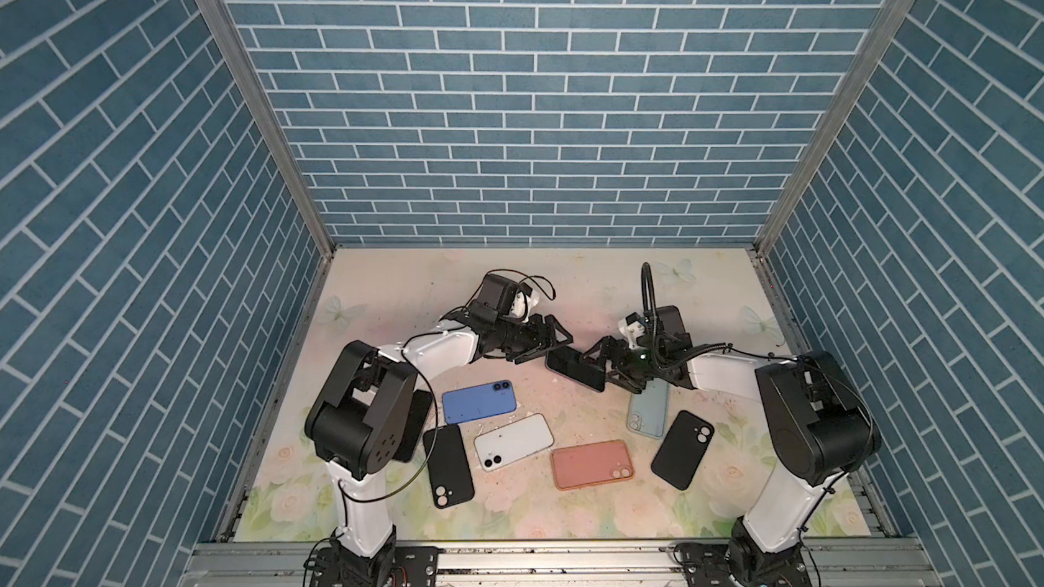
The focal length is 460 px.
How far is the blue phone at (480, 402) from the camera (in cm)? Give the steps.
Real span ≈ 15.4 cm
Edges: (443, 409), (517, 394)
Span in pixels = √((517 - 443)² + (409 - 394)²) = 76 px
Distance = focal length × real span / span in pixels = 460 × 15.4 / 76 = 93.2 cm
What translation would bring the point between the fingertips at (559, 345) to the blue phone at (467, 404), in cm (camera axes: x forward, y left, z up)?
3.4, 19.0, -12.6
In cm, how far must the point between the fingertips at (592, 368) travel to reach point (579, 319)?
15.8
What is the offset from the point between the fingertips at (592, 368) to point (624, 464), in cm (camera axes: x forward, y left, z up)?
-9.3, -4.8, -16.8
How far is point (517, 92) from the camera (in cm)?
94.1
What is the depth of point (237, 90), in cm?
89.7
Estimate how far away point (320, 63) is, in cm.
89.5
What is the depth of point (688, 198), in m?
1.159
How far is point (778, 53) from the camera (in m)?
0.888
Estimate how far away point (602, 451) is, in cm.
88.9
